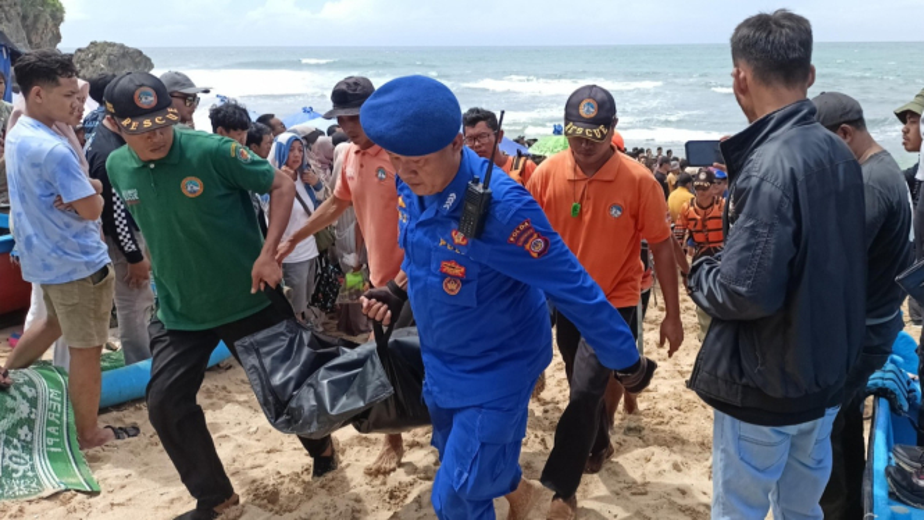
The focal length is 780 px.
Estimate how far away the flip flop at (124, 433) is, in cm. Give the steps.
Edges: (103, 427), (139, 426)
True size ≈ 21.6 cm
Size in pixels = √((139 - 103)² + (427 - 426)²) = 36 px
Distance = focal length × true size / size in pixels = 780 × 21.6 / 36 = 468.0 cm
